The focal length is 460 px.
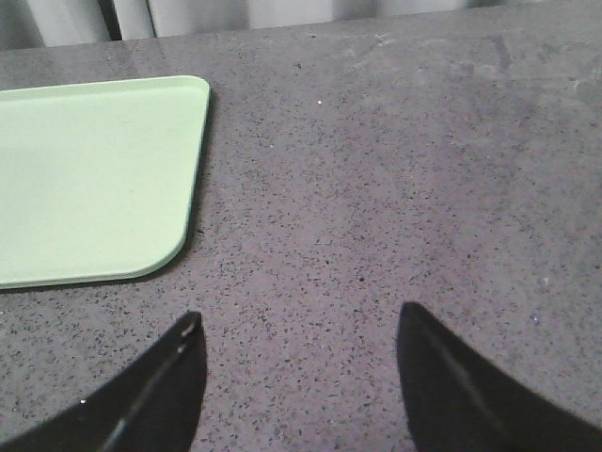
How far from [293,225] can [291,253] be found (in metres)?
0.028

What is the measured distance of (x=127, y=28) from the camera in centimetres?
60.4

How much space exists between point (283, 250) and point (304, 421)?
117 millimetres

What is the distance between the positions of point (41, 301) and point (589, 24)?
618 millimetres

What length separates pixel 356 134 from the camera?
416 millimetres

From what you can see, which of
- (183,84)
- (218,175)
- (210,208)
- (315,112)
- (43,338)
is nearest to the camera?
(43,338)

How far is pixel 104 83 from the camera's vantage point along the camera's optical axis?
0.490m

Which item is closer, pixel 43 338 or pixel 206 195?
pixel 43 338

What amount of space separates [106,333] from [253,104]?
26.9 centimetres

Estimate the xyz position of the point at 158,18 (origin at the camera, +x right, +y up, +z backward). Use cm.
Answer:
(-17.9, 25.1, -59.7)

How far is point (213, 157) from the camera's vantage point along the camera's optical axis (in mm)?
406

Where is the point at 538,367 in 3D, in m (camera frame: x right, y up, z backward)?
(0.128, -0.081, -0.250)

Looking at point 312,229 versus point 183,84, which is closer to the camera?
point 312,229

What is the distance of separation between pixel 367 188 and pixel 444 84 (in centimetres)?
17.7

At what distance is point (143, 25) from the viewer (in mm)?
604

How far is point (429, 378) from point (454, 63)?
46.9cm

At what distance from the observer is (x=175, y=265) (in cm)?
31.9

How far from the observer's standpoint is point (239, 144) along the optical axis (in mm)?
417

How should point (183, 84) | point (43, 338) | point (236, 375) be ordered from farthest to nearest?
point (183, 84)
point (43, 338)
point (236, 375)

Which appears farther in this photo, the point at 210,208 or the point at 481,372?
the point at 210,208

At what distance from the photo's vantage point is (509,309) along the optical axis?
0.277 m

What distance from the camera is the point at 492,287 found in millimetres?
288

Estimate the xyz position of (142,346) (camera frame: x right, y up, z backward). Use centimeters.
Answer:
(-9.2, -7.8, -27.7)
